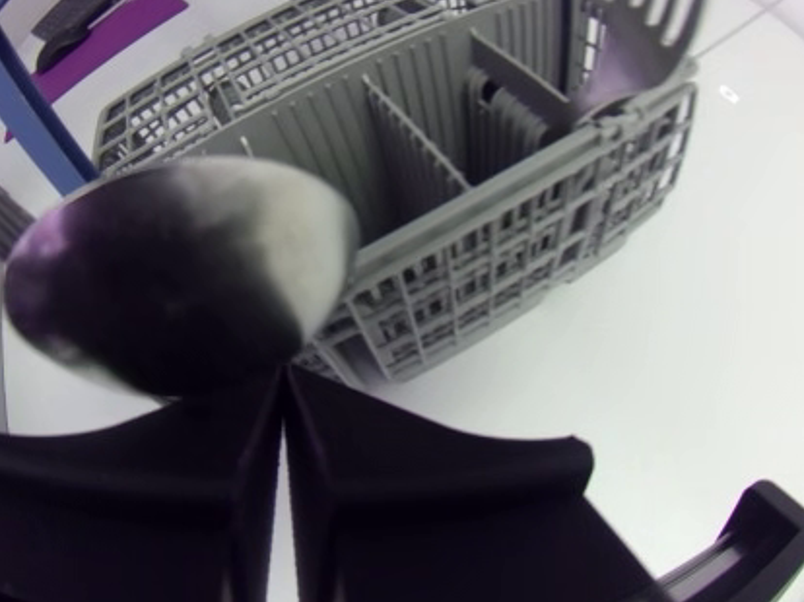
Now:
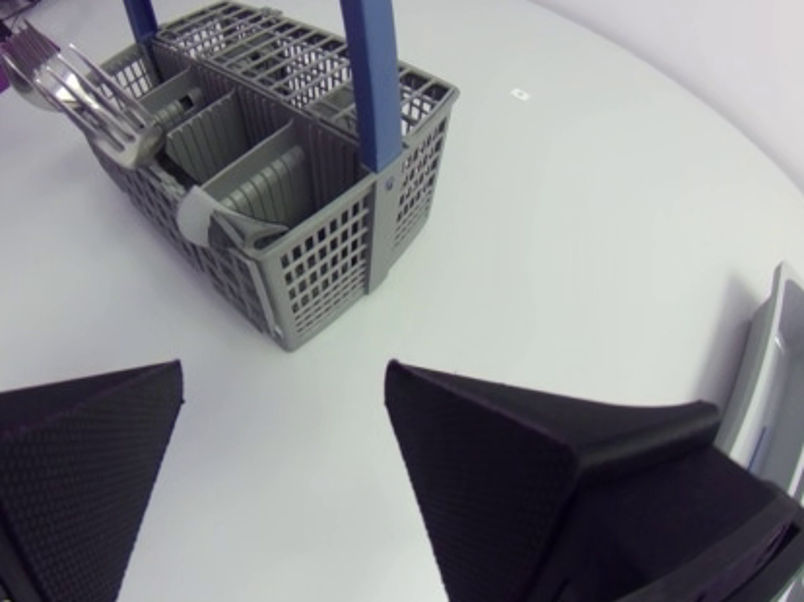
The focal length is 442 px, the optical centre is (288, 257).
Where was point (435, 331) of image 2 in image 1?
[622, 431]
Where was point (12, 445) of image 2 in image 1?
on the gripper
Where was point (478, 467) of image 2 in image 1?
on the gripper
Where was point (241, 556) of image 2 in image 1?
out of view
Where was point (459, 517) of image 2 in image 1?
on the gripper
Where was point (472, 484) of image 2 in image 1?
on the gripper
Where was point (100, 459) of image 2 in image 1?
on the gripper
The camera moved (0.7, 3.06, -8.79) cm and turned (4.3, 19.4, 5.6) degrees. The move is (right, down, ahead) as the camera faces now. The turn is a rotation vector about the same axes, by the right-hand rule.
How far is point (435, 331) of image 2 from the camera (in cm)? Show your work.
In image 1: (622, 431)
Lens distortion: too large to triangulate
Estimated depth ≈ 26.9 cm
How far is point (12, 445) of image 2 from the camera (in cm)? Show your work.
In image 1: it moves with the camera, so can't triangulate
Estimated depth ≈ 4.6 cm
